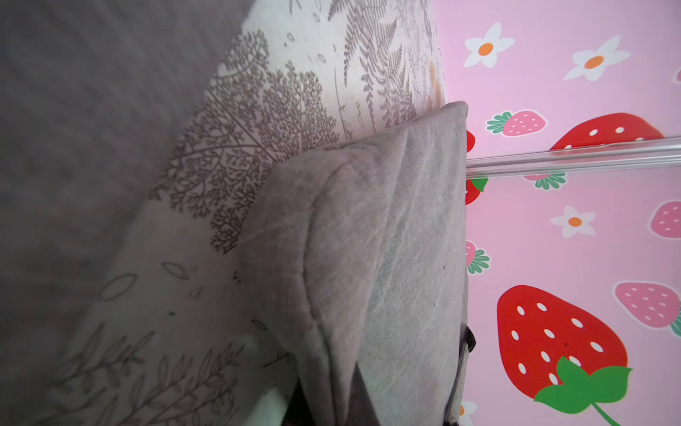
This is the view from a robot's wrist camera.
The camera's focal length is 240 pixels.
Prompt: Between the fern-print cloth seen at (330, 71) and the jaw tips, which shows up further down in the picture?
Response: the jaw tips

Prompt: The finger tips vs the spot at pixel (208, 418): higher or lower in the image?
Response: higher

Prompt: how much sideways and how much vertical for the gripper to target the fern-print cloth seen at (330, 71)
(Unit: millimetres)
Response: left by 2 mm; up by 96 mm

